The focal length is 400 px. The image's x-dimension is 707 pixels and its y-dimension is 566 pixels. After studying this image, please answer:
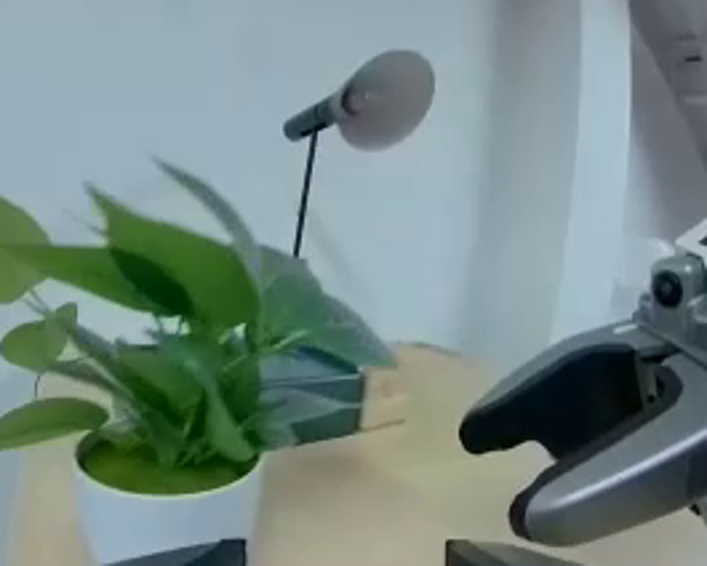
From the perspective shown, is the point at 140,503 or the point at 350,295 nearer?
the point at 140,503

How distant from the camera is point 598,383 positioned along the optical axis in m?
0.190

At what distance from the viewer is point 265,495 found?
11.10 inches

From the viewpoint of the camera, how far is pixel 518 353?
129.1 cm

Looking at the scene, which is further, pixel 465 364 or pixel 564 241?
pixel 564 241

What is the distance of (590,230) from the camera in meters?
1.323

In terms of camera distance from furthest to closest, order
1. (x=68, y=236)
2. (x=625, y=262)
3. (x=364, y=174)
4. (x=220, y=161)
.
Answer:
(x=625, y=262), (x=364, y=174), (x=220, y=161), (x=68, y=236)

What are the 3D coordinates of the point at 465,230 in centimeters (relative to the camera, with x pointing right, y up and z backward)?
(35.6, 17.1, -128.0)

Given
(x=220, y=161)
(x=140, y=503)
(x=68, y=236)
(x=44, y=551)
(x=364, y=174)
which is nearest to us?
(x=140, y=503)

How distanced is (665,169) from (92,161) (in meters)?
3.417

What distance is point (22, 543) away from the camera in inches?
6.82

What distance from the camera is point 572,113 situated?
1238 mm

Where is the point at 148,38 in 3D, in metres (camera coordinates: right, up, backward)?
(-0.386, 0.488, -0.694)

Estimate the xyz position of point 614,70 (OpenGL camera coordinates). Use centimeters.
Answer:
(101.8, 87.0, -140.0)

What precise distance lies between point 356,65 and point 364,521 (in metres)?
1.022

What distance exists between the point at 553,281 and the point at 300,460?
3.742 feet

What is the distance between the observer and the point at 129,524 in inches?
5.44

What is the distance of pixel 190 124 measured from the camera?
0.768 m

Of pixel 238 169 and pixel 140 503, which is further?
pixel 238 169

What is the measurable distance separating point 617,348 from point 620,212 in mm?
1636

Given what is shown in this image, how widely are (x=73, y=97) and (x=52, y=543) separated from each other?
744 millimetres

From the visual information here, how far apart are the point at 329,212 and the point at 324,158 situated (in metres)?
0.127

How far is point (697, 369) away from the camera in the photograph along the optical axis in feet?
0.452
